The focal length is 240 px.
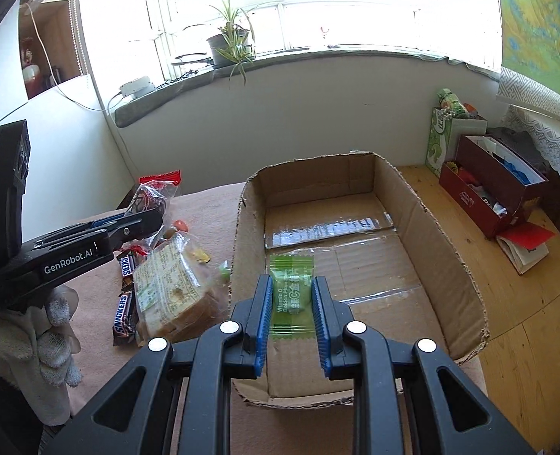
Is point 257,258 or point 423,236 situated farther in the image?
point 257,258

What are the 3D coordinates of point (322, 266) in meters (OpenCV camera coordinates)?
(0.044, 0.040, 0.236)

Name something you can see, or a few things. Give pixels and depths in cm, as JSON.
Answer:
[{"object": "small green plum candy packet", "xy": [291, 266], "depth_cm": 12.1}, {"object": "open cardboard box", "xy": [315, 181], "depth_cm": 30.3}, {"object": "wrapped bread pack", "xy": [174, 287], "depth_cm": 19.7}, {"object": "green tissue box", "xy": [440, 143], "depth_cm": 63.2}]

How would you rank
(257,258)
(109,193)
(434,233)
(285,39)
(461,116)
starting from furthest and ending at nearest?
(285,39) > (109,193) > (461,116) > (257,258) > (434,233)

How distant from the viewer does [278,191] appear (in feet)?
1.012

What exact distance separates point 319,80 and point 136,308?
2.322 feet

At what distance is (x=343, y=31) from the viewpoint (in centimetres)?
96.7

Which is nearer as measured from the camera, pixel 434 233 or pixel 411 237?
pixel 434 233

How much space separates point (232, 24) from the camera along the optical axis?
468 millimetres

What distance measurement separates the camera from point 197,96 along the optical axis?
61.7 centimetres

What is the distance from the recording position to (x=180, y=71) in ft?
3.566

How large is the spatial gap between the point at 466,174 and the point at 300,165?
0.637 metres

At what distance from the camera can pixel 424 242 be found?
0.189 meters

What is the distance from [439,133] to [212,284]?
0.821 metres

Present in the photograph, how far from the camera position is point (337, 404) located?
3.65 inches

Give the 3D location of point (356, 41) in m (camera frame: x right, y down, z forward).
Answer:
(0.437, -1.093, 1.003)

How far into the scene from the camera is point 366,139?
0.723 meters

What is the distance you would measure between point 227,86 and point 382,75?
0.479 metres
